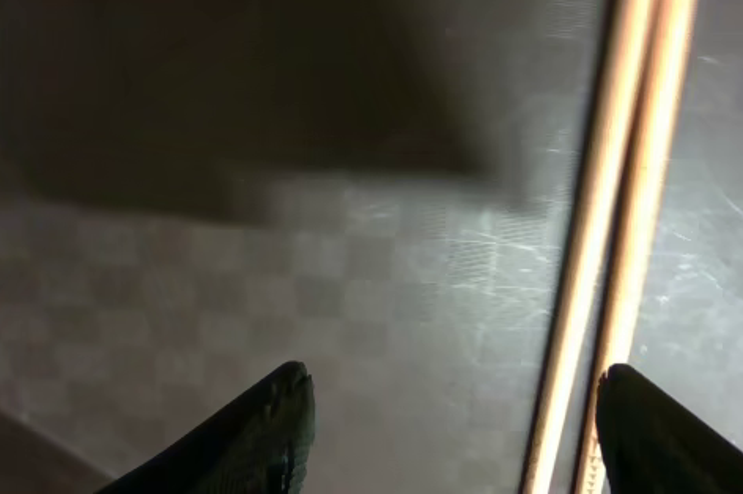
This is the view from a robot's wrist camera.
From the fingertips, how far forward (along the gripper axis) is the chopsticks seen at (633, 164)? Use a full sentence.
Only counting the approach direction, the chopsticks seen at (633, 164) is forward of the fingertip plane by 4.2 cm.
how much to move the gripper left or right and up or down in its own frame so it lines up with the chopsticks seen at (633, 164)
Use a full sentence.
In the gripper frame, pointing the fingers straight at the chopsticks seen at (633, 164) calls for a shift of 4.4 cm to the right and 3.0 cm up.
